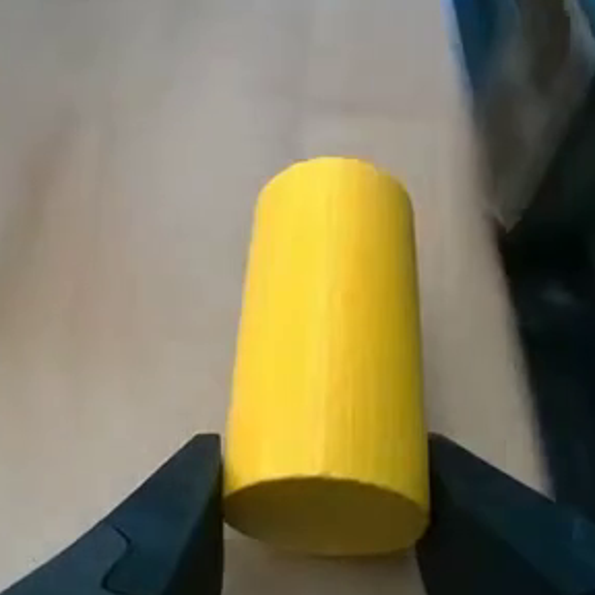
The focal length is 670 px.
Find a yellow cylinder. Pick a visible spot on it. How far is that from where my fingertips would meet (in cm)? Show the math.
Where the fingertips would meet: pixel (309, 472), depth ≈ 11.0 cm
Yellow cylinder: pixel (327, 350), depth ≈ 8.9 cm
Ahead = object depth - fingertip depth = 8.9 - 11.0 = -2.1 cm
Right of the fingertips ≈ 0.0 cm
Down from the fingertips ≈ -2.0 cm
Total distance = √(ahead² + right² + down²) = √((-2.1)² + 0.0² + (-2.0)²) = 2.9 cm
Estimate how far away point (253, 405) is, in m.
0.088
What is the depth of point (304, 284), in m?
0.096
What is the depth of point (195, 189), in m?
0.170
